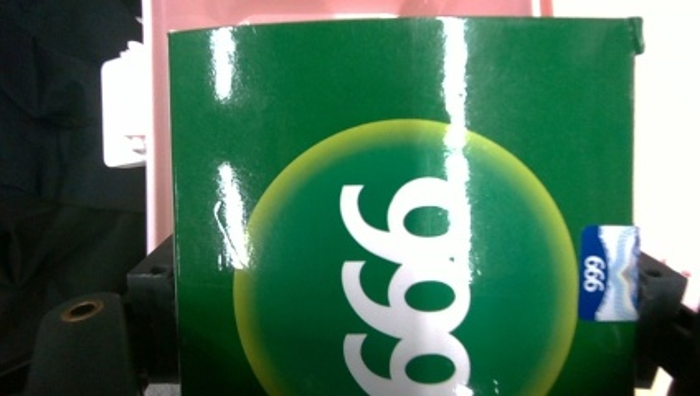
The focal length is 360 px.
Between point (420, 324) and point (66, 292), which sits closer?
point (420, 324)

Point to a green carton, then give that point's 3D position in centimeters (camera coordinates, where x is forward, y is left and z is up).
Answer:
(395, 215), at (6.1, -0.8, -0.3)

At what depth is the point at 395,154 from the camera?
0.061 meters

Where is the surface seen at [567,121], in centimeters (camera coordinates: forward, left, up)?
(6.0, -3.7, 1.3)

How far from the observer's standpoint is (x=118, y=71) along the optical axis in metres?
0.137

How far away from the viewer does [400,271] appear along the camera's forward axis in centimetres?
6.2

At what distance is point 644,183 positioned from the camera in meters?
0.261

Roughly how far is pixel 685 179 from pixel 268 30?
33.3 centimetres

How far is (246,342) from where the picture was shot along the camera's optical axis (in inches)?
2.55

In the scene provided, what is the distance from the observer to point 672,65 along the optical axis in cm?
26.7

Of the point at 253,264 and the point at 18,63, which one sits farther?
the point at 18,63

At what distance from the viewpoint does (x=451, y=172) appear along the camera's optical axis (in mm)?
61

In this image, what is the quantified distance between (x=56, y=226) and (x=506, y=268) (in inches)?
11.68

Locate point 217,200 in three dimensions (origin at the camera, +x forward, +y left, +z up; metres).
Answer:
(0.063, 0.023, -0.001)

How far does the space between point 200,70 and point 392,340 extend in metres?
0.058

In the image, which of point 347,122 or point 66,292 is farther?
point 66,292

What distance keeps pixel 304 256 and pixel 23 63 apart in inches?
12.21

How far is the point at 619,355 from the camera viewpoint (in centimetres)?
6.5
